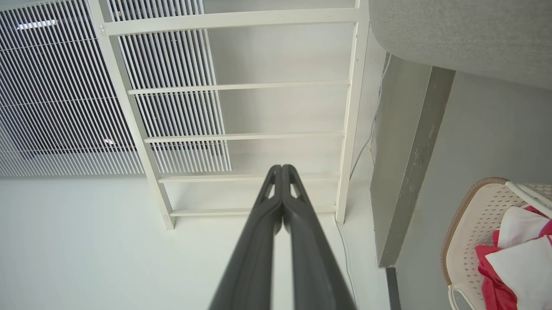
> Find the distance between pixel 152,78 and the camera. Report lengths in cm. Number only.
77.9
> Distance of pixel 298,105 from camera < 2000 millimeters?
Yes.
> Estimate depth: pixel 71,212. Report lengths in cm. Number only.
110.4
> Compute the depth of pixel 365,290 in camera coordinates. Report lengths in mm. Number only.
926
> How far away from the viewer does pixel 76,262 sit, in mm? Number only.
1011
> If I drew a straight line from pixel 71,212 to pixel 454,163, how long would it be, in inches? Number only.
68.5
